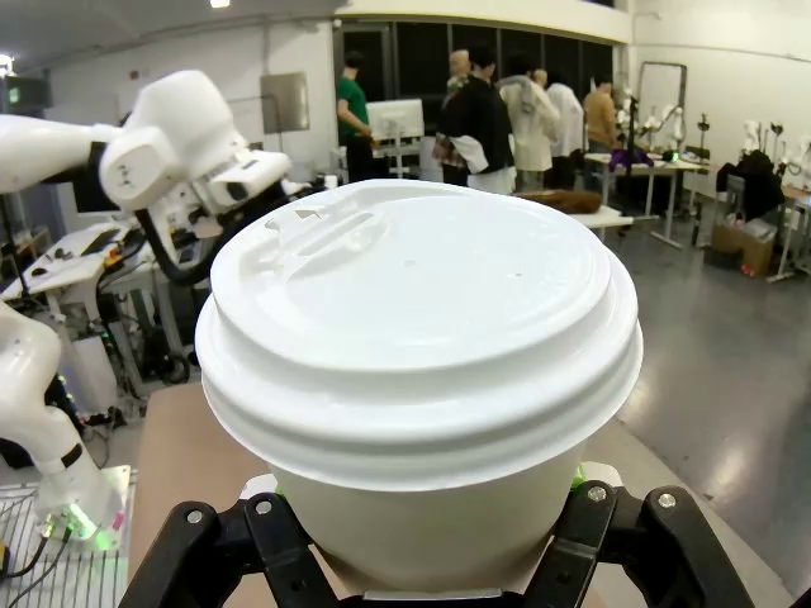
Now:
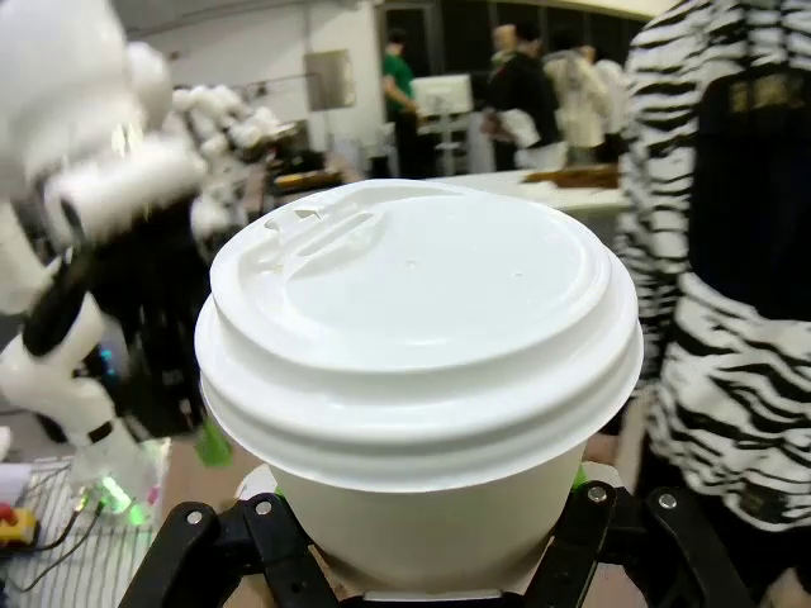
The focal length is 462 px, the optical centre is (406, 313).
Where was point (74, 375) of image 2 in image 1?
[44, 399]
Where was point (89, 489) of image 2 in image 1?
[55, 516]
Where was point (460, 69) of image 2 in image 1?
[413, 93]
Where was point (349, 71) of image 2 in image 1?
[304, 94]
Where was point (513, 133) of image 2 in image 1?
[465, 158]
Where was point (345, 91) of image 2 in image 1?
[300, 114]
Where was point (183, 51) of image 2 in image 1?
[142, 70]
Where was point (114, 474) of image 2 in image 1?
[80, 501]
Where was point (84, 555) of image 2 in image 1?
[53, 581]
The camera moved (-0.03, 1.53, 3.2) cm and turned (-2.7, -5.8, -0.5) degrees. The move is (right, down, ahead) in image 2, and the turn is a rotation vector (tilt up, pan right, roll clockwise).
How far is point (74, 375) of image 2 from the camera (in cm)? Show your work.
In image 1: (44, 399)
Lens distortion: too large to triangulate
Estimated depth ≈ 63.3 cm
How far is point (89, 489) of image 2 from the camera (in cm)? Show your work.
In image 1: (55, 516)
Lens distortion: too large to triangulate
Estimated depth ≈ 69.4 cm
